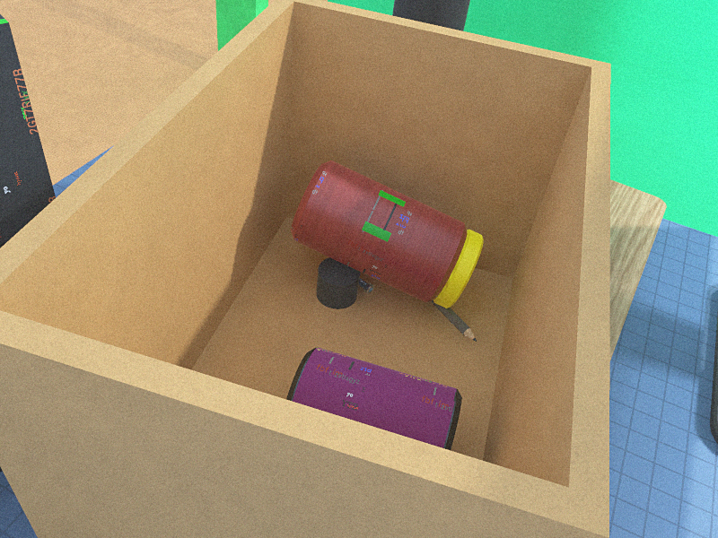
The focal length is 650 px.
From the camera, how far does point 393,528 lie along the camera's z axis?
0.249m

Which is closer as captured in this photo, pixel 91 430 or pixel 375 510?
pixel 375 510

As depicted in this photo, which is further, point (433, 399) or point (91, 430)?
point (433, 399)

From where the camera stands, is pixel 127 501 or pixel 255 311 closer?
pixel 127 501

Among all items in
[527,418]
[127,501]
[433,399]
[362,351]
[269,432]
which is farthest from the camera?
[362,351]

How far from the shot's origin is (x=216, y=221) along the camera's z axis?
0.476 m

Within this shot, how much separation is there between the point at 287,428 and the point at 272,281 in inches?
14.40

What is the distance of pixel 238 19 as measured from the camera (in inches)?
85.59

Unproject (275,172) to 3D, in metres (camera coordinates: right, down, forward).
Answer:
(-0.075, -0.087, 0.583)

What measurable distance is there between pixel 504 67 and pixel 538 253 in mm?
144

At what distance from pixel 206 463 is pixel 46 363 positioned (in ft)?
0.236

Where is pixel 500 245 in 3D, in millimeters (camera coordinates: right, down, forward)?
(132, -22, 604)

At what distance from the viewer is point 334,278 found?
1.828 feet

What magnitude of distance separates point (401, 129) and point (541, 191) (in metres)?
0.131

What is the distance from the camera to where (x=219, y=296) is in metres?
0.526

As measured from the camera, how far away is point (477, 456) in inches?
18.82

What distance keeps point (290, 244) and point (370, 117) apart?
0.486 ft

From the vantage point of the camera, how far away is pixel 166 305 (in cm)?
43.0

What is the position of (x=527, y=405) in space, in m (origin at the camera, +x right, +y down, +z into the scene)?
(0.091, 0.074, 0.352)

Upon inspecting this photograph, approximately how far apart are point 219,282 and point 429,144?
0.212 m

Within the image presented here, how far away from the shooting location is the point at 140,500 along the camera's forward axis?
30.0cm

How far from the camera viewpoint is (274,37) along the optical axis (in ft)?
1.603

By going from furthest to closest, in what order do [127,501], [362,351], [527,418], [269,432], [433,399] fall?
1. [362,351]
2. [433,399]
3. [527,418]
4. [127,501]
5. [269,432]
